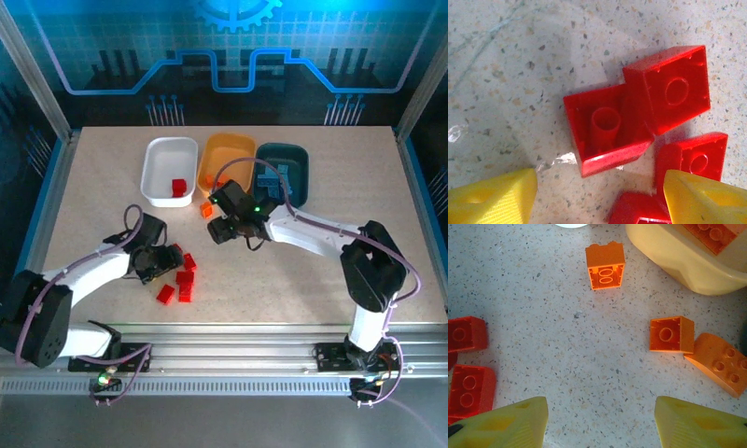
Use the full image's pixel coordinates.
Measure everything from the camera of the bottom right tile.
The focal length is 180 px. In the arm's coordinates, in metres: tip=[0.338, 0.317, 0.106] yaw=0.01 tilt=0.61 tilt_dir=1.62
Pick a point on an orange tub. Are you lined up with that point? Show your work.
Orange tub: pixel (672, 263)
Where the gripper would land, going straight down: (602, 386)
Offset right in the image ≈ 0.066 m
Offset up in the image ≈ 0.113 m
Image right, in the arm's axes = (cos(yaw), sin(yaw)) = (cos(0.01), sin(0.01)) = (1.000, 0.010)
Image up, in the arm's axes = (-sin(yaw), cos(yaw)) = (-0.010, 1.000)
Move = offset right × image right + offset up × image up = 0.066 × (1.000, 0.010) + 0.113 × (-0.010, 1.000) = (0.065, 0.114) m
Goal = tip + move = (0.338, 0.317) + (0.065, 0.114) = (0.403, 0.431) m
Length of the move = √(0.065² + 0.114²) = 0.131 m
Lined up (within 0.02 m)? 0.131 ≥ 0.02, so no
